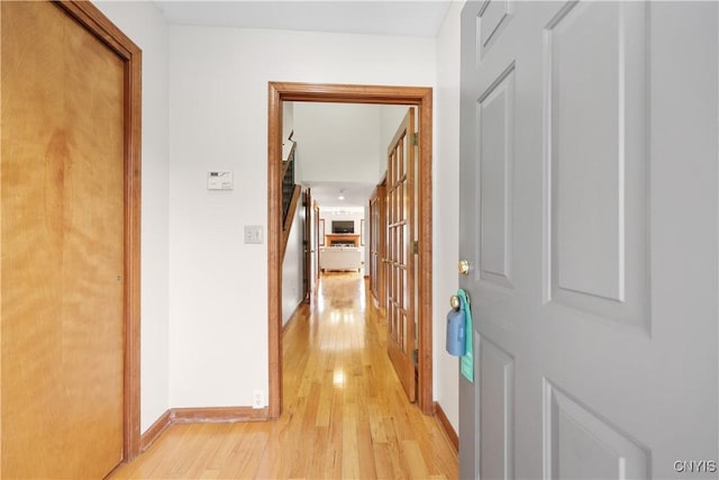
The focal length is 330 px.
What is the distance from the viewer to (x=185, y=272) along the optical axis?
1.90 meters

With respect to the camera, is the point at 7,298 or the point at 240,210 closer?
the point at 7,298

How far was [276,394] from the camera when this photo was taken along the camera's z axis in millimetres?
1914

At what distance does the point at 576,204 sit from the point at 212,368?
6.54 feet

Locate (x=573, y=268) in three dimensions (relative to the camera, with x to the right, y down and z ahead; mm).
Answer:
(381, 50, 581)

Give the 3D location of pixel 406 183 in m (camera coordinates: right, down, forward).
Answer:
(0.33, -0.40, 2.32)

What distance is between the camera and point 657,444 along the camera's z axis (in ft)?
1.42

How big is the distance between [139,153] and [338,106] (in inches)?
156

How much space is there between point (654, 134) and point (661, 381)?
12.8 inches

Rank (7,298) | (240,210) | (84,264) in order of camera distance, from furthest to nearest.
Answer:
(240,210), (84,264), (7,298)

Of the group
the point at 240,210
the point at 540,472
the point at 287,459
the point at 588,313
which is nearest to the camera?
the point at 588,313

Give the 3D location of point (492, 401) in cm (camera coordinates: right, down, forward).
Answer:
(35, 43, 86)

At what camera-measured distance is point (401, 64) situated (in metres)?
1.97

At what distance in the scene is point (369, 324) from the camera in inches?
160

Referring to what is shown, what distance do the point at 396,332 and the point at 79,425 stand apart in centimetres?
196

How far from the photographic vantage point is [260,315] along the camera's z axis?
191 centimetres

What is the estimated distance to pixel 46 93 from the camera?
3.75ft

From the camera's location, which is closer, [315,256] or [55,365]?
[55,365]

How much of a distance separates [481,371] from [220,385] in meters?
1.59

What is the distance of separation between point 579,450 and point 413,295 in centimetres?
159

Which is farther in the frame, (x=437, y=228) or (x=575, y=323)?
(x=437, y=228)

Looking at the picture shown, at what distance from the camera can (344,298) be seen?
5957 mm

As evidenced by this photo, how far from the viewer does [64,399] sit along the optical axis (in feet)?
4.00
